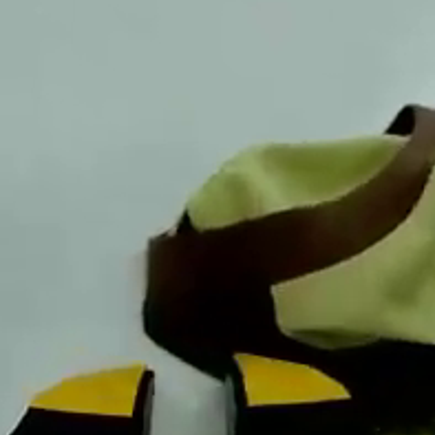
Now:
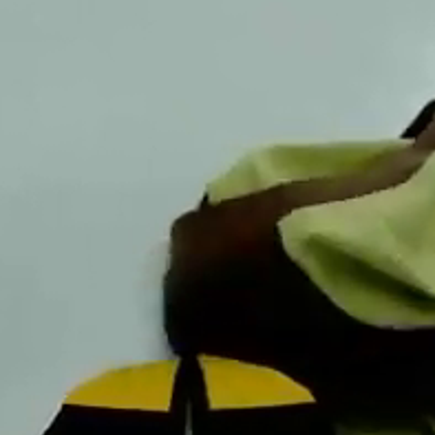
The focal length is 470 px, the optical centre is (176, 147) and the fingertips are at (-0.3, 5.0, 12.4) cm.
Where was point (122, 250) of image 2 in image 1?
[111, 248]
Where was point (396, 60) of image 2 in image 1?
[404, 58]
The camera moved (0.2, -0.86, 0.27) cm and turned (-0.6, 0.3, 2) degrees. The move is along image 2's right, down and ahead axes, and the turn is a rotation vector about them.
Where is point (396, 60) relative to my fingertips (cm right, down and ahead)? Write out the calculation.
Match in image 1: (404, 58)
Lens distortion: too large to triangulate
Estimated depth: about 28.0 cm
Right of the camera: about 14.4 cm
Down from the camera: about -5.6 cm
Offset = (right, down, depth) - fingertips = (14.4, -5.6, 28.0) - (-0.3, 5.0, 12.4) = (14.7, -10.6, 15.6) cm
Between the fingers? no
